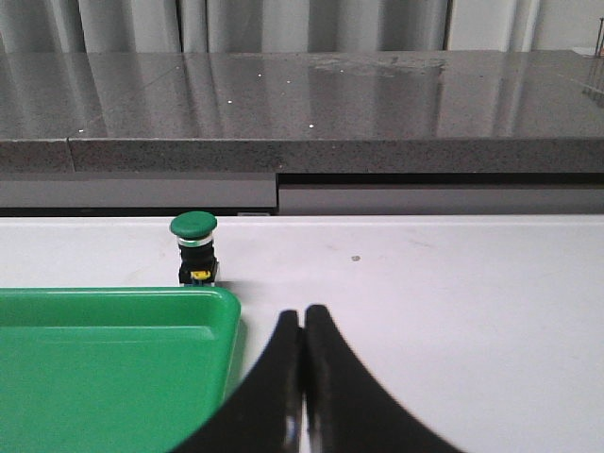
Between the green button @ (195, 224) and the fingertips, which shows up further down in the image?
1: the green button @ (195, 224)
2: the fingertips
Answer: 2
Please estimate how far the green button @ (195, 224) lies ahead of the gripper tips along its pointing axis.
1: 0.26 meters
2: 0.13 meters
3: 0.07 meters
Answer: 1
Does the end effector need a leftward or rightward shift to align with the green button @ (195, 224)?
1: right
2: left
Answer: 2
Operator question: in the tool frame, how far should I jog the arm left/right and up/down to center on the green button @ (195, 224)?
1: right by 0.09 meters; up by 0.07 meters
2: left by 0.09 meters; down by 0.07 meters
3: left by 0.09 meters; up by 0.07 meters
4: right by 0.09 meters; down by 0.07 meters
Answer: 2
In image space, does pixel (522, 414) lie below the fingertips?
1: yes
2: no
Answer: 1
